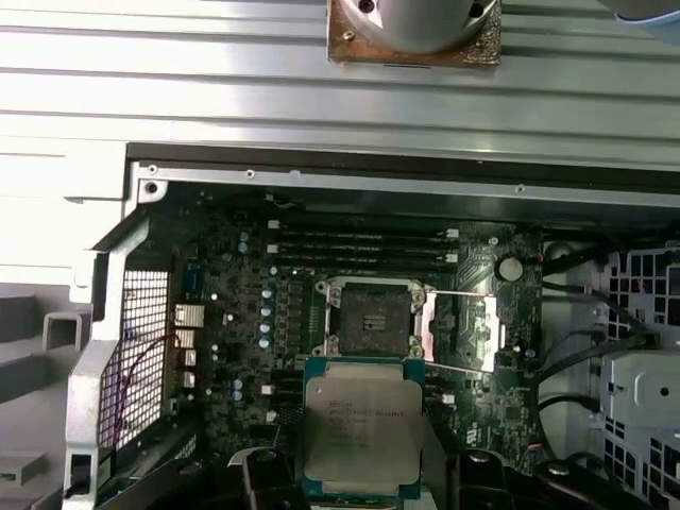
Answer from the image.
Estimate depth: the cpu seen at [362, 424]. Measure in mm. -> around 152 millimeters
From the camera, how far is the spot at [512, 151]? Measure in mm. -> around 389 millimeters
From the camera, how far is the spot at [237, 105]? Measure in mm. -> around 388 millimeters
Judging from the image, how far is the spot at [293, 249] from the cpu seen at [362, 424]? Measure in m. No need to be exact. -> around 0.22 meters
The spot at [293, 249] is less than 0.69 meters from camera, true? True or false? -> true
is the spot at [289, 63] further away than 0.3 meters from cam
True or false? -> true
